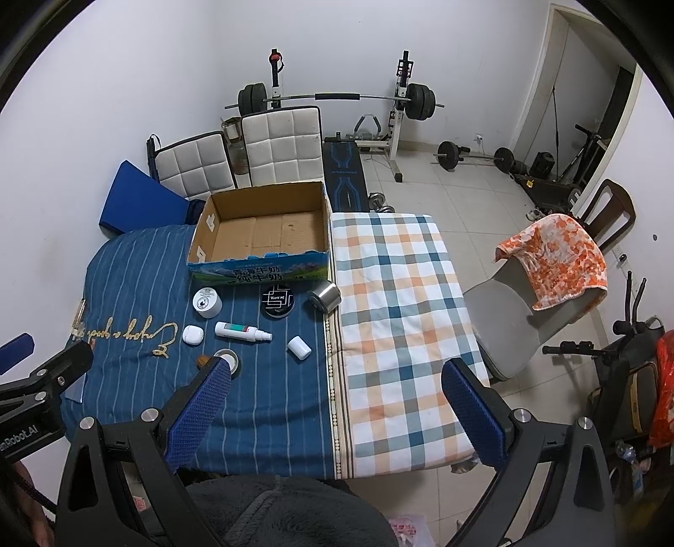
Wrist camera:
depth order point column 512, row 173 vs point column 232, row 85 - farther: point column 512, row 173
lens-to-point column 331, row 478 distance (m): 0.41
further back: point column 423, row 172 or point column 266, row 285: point column 423, row 172
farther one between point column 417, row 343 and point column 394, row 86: point column 394, row 86
